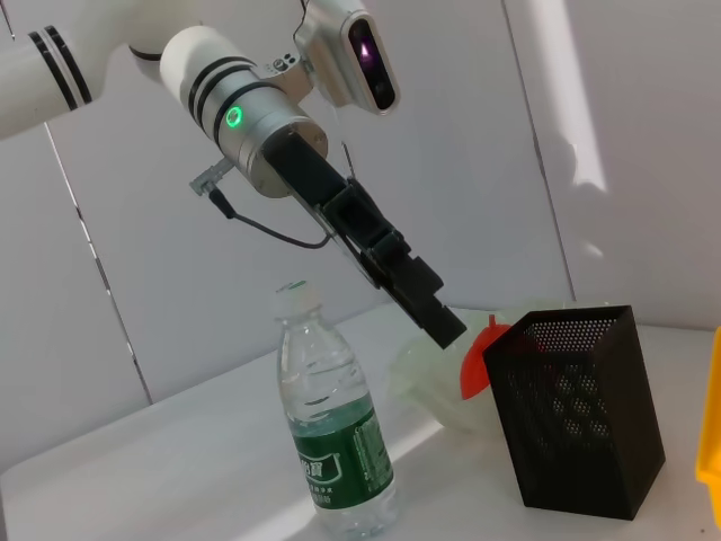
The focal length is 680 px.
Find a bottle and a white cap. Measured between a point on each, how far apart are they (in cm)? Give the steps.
Bottle: pixel (346, 468), depth ≈ 45.4 cm
White cap: pixel (296, 298), depth ≈ 45.0 cm
Offset in the image plane ≈ 11.8 cm
Depth offset = 45.4 - 45.0 = 0.4 cm
Total distance = √(offset in the image plane² + depth offset²) = √(11.8² + 0.4²) = 11.8 cm
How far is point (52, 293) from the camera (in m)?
0.90
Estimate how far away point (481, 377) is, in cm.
57.4
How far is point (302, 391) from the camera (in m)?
0.45
